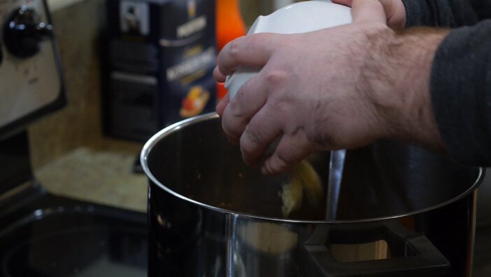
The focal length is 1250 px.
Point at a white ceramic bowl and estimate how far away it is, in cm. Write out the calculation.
Location: (289, 26)
Endpoints: (225, 82), (336, 3)
Apparent size = √((336 - 225)² + (82 - 3)²) = 136 px
Real size ≈ 10.8 cm
Depth = focal length × real size / apparent size = 1250 × 10.8 / 136 = 99.3 cm
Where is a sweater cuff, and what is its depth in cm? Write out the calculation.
Location: (462, 92)
Endpoints: (462, 28), (462, 163)
Apparent size = 163 - 28 = 135 px
Real size ≈ 9.6 cm
Depth = focal length × real size / apparent size = 1250 × 9.6 / 135 = 88.9 cm
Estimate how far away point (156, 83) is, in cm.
142.7
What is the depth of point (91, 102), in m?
1.442
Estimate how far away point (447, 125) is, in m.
0.892
